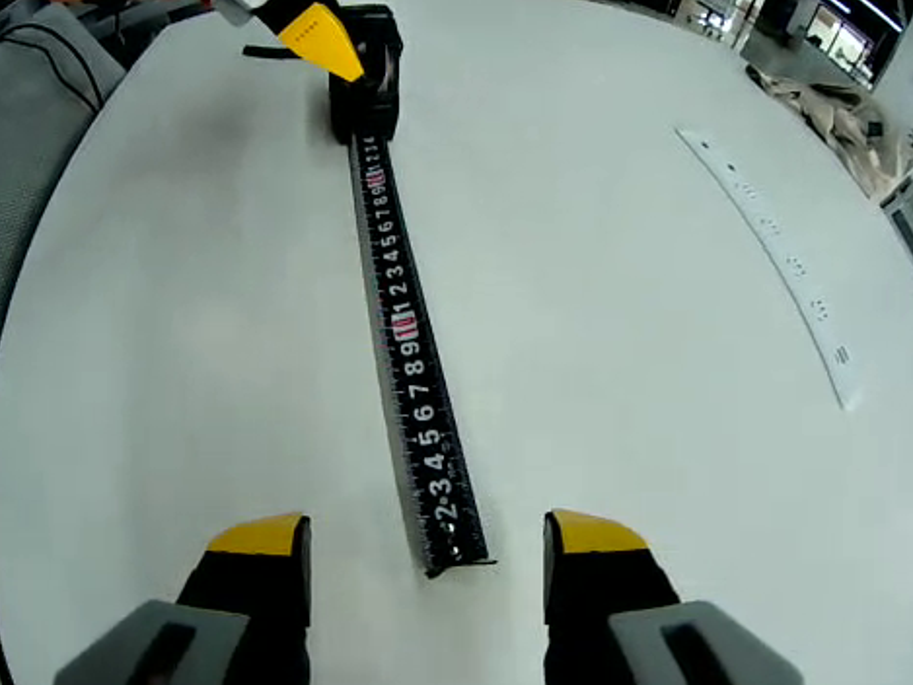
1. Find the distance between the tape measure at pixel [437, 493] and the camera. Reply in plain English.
The tape measure at pixel [437, 493] sits 5.6 inches from the camera.
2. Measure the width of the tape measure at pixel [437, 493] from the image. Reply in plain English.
The breadth of the tape measure at pixel [437, 493] is about 1.0 inches.
